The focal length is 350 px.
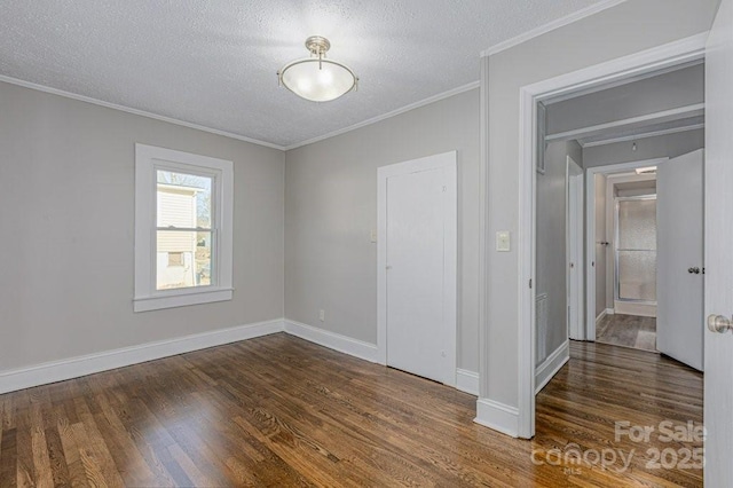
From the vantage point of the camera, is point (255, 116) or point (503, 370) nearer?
point (503, 370)

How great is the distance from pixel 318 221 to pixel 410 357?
78.6 inches

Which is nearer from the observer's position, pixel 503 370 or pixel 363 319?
pixel 503 370

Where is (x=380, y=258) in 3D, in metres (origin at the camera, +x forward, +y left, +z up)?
(3.66, -0.15, -0.15)

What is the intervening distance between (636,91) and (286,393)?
12.1 ft

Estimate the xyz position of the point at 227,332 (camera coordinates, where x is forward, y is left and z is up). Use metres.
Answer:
(4.30, 1.70, -1.08)

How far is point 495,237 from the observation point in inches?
94.3

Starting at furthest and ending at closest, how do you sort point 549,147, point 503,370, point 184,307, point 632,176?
point 632,176, point 184,307, point 549,147, point 503,370

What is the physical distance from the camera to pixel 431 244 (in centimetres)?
323

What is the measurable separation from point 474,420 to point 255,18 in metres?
2.92

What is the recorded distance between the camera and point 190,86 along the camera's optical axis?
9.81 ft

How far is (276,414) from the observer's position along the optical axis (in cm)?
253

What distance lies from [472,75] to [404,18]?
3.04ft

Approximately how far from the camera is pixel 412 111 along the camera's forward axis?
11.2ft

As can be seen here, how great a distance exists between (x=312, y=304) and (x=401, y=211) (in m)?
1.81

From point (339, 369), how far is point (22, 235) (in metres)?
2.96

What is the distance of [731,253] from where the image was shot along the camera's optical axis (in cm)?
117

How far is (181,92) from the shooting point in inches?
122

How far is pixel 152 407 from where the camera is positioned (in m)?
2.63

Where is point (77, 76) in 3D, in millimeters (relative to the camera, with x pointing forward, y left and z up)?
(2824, 2315, 1343)

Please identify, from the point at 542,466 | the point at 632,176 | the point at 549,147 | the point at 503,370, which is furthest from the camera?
the point at 632,176

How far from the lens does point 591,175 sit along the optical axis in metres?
4.59

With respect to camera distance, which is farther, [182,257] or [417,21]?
[182,257]
